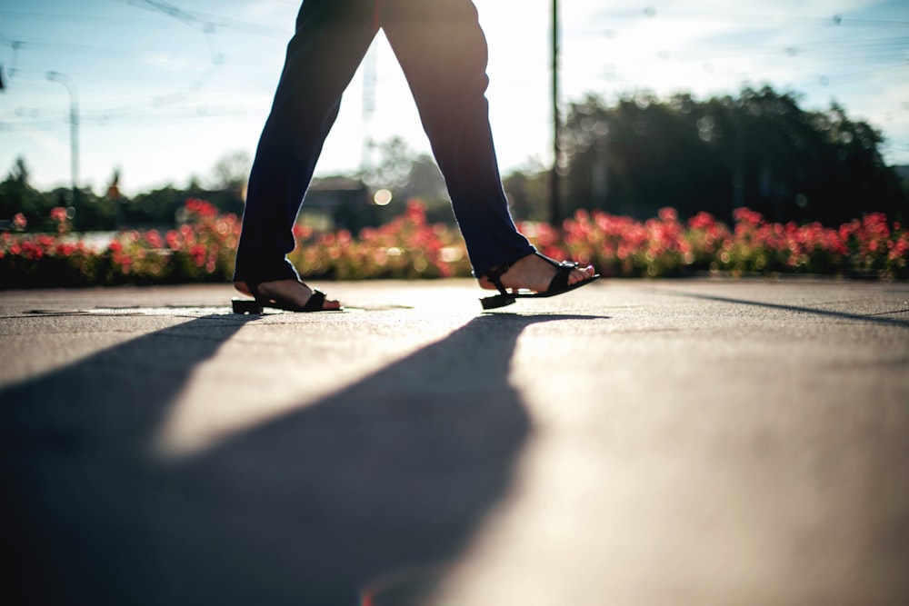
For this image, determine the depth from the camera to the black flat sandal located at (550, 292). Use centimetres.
I'd estimate 252.0 centimetres.
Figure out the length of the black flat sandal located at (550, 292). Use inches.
Best guess, 9.8 inches.
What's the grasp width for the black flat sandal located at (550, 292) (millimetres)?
Approximately 94 millimetres.
